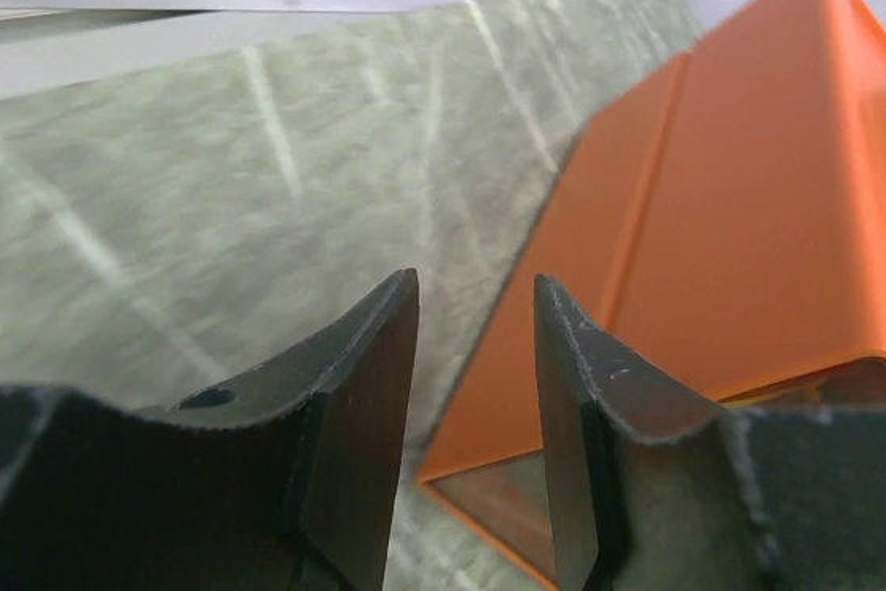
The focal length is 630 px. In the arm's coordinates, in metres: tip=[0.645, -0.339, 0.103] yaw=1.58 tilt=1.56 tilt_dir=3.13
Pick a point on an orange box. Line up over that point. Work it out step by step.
Orange box: at (776, 217)
Where the gripper would land: (333, 385)
Error right in the picture ≈ 0.052 m
Error up in the picture ≈ 0.015 m
Picture right, in the arm's axes = (cos(yaw), sin(yaw)) = (cos(1.58), sin(1.58)) = (-0.009, 1.000)
Picture up, in the arm's axes = (-sin(yaw), cos(yaw)) = (-1.000, -0.009)
Move = error right * picture right + error up * picture up = 0.052 * (-0.009, 1.000) + 0.015 * (-1.000, -0.009) = (-0.015, 0.052) m
New position = tip + move = (0.645, -0.339) + (-0.015, 0.052) = (0.630, -0.287) m
Distance to move = sqrt((-0.015)^2 + 0.052^2) = 0.054 m
Lined up already (within 0.02 m)? 0.054 >= 0.02, so no
